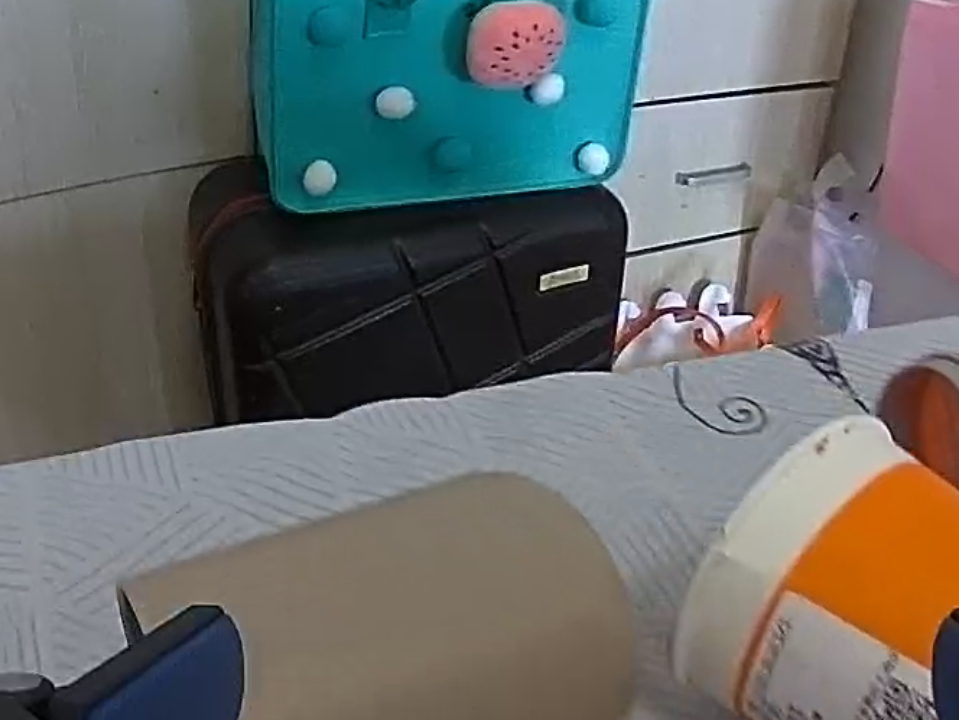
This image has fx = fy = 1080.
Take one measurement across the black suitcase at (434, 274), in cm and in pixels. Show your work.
True size ≈ 35.3 cm
Opposite edges: (197, 293), (623, 260)
Apparent size = √((623 − 197)² + (293 − 260)²) = 427 px
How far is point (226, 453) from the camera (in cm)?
34.1
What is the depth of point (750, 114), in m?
1.199
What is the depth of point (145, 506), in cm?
31.4
